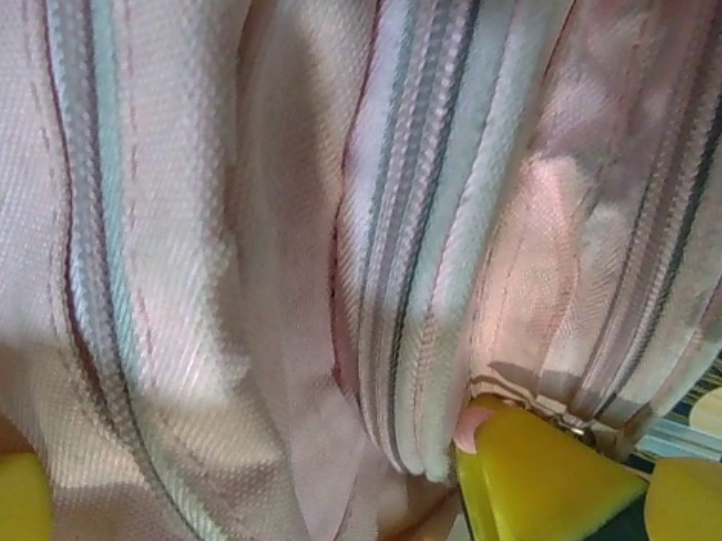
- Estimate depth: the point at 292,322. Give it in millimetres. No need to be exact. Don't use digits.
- One hundred two millimetres.
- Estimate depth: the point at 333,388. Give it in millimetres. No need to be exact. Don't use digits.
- One hundred twenty millimetres.
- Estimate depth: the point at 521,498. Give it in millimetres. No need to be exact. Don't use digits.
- One hundred forty-two millimetres.
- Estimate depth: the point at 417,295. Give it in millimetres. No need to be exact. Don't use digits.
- One hundred seven millimetres.
